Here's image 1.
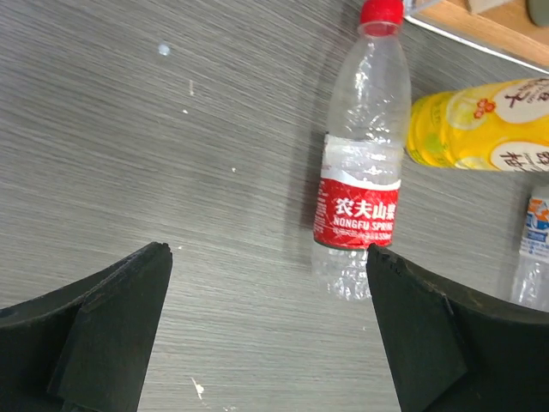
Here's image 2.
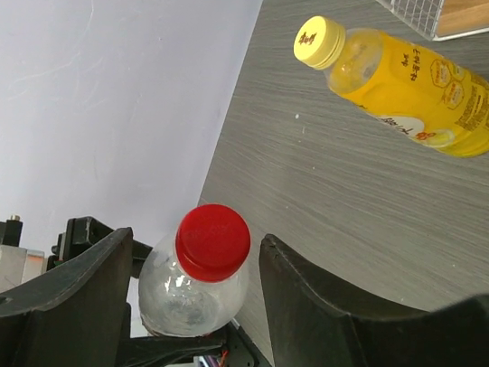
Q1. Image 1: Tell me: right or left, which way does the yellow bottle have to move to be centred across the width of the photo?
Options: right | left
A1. left

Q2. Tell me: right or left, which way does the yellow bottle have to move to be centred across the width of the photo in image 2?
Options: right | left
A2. left

